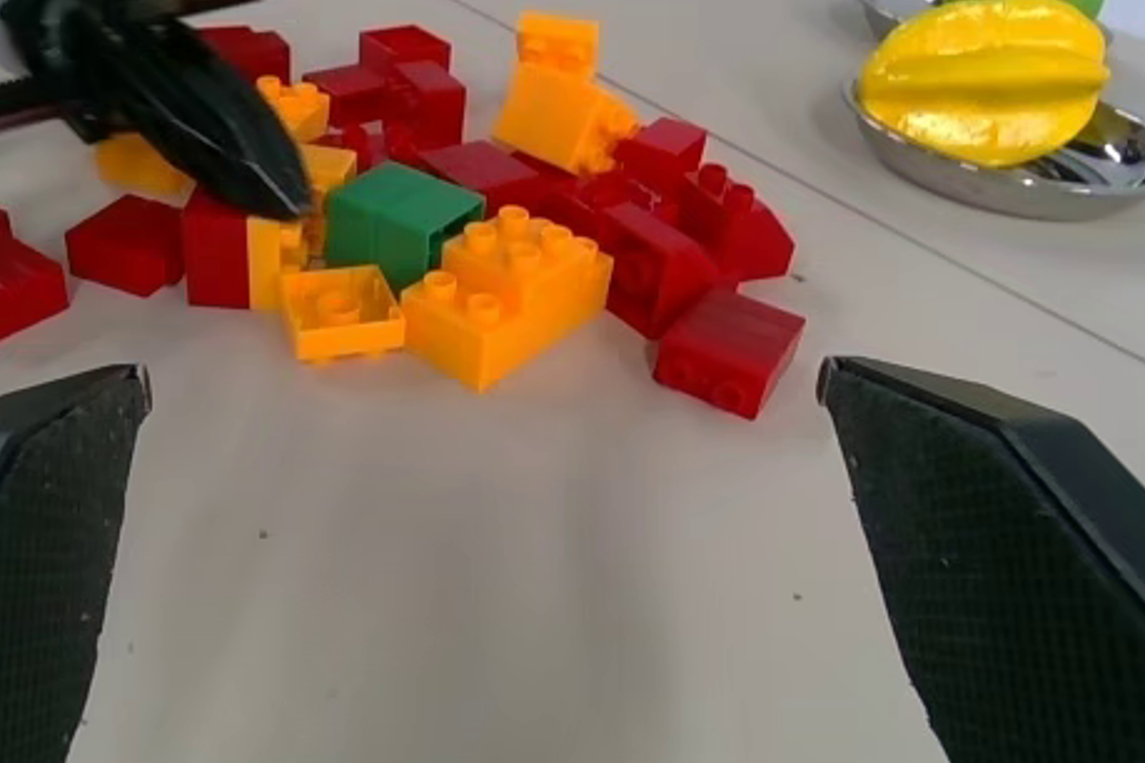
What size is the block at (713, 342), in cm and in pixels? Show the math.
Real span ≈ 3.2 cm
Edges: (672, 325), (782, 372)
Apparent span = √((782 − 672)² + (372 − 325)²) = 120 px
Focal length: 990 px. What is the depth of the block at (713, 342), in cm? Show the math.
Depth = focal length × real span ÷ apparent span = 990 × 3.2 ÷ 120 = 26.4 cm
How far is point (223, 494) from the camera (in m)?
0.23
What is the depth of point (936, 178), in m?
0.39
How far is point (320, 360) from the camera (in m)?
0.28
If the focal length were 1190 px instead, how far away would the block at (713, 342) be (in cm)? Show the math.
Depth = focal length × real span ÷ apparent span = 1190 × 3.2 ÷ 120 = 31.7 cm
